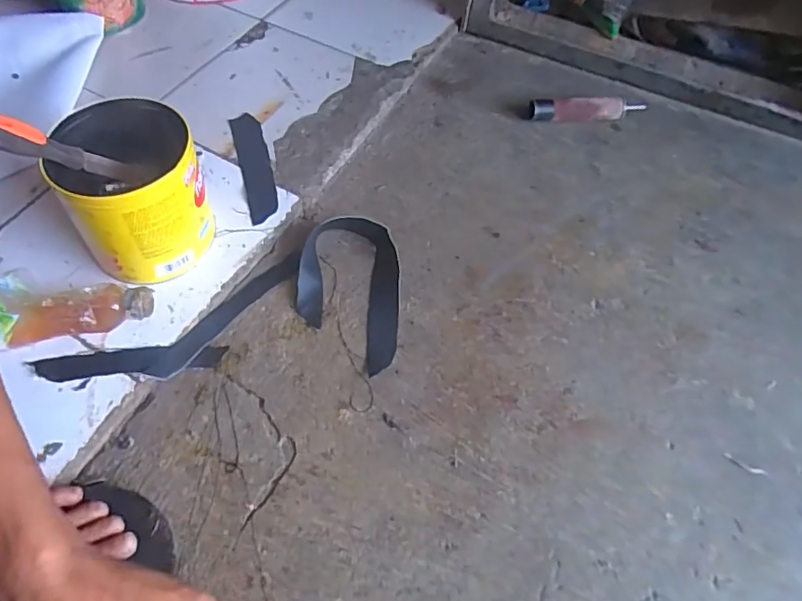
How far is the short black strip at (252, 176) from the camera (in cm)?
75.5
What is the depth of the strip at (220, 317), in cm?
63.1
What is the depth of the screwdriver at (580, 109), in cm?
81.4
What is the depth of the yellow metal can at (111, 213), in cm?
61.9
